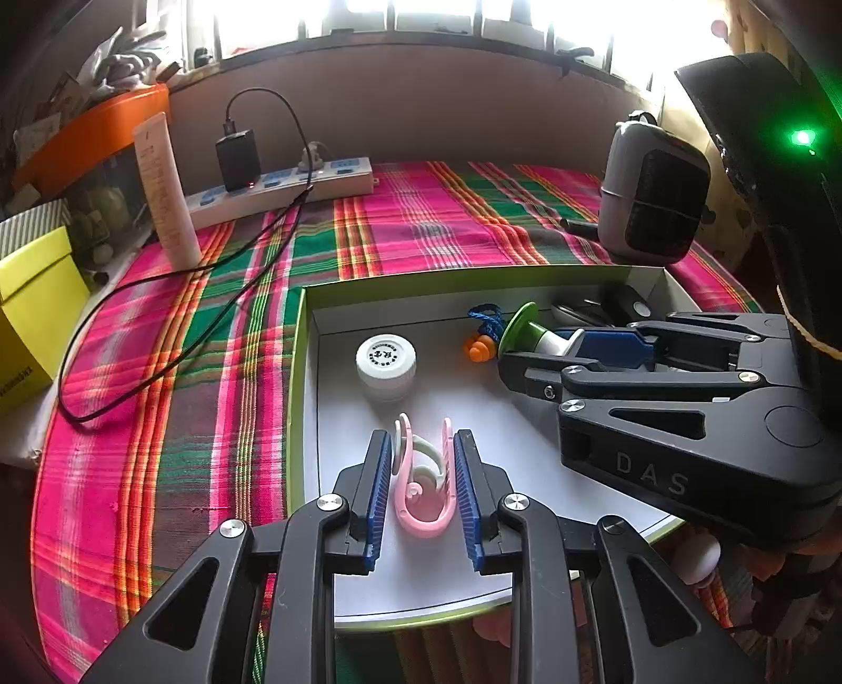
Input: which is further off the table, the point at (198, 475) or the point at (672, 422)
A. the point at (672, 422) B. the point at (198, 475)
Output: A.
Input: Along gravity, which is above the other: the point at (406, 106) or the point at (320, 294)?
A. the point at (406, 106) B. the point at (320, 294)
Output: A.
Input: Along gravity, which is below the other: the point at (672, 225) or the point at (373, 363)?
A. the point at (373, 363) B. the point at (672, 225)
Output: A.
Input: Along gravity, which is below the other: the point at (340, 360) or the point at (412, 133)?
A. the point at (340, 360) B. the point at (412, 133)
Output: A.
